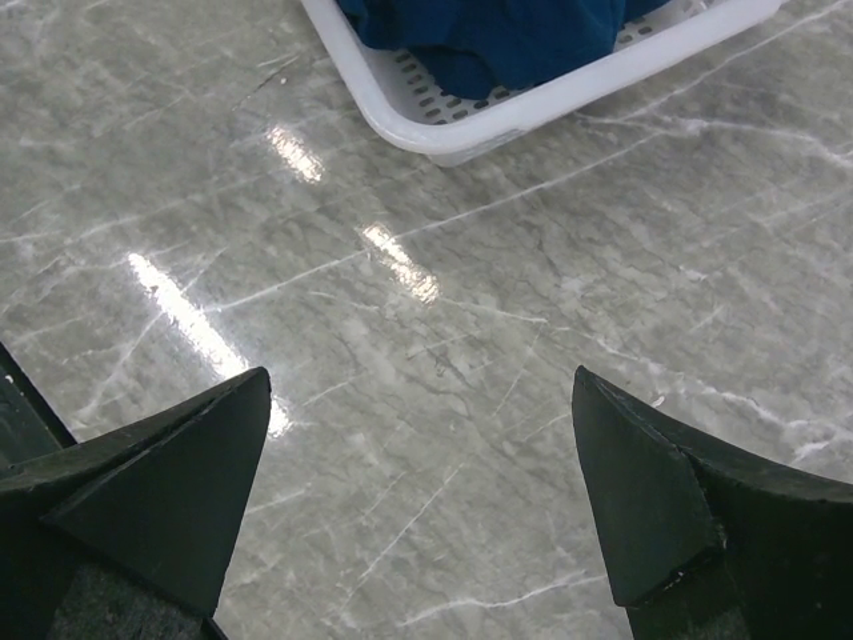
Horizontally speaking, would a leftward step take the gripper away from the basket near (661, 47)? (yes/no)
yes
Compared to the blue cloth near (477, 46), does the basket near (661, 47) lie to the left or the right in this wrist-camera image?
right
